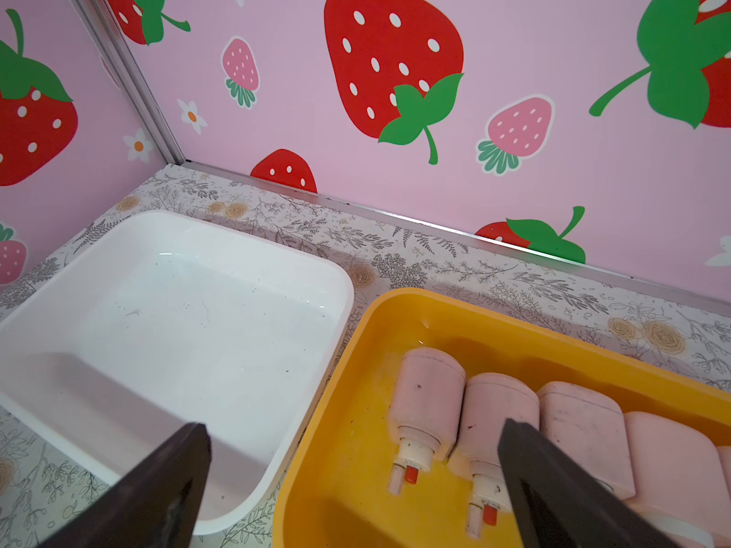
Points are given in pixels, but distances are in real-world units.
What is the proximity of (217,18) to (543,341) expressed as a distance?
0.559 meters

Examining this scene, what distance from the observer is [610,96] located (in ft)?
1.036

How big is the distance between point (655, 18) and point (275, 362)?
471 millimetres

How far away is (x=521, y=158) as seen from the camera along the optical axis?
0.390m

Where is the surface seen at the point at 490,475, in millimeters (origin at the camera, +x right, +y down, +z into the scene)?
(85, 129, 218)

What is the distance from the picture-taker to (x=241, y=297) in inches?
16.22

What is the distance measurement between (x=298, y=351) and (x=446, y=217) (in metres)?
0.298

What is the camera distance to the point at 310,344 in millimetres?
368

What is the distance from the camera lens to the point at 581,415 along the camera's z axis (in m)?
0.238

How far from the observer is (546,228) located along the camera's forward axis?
0.439 meters

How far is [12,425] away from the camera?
323 millimetres

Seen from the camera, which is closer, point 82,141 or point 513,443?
point 513,443

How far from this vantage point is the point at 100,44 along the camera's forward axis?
486 mm

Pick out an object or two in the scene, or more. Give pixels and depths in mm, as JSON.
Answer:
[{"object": "white storage box", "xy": [157, 308], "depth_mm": 406}, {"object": "yellow storage box", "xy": [536, 332], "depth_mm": 291}]

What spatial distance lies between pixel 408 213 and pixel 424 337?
0.759 ft

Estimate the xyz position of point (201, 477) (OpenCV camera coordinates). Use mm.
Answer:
(-48, 55, 88)

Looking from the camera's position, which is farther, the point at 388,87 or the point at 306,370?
the point at 388,87
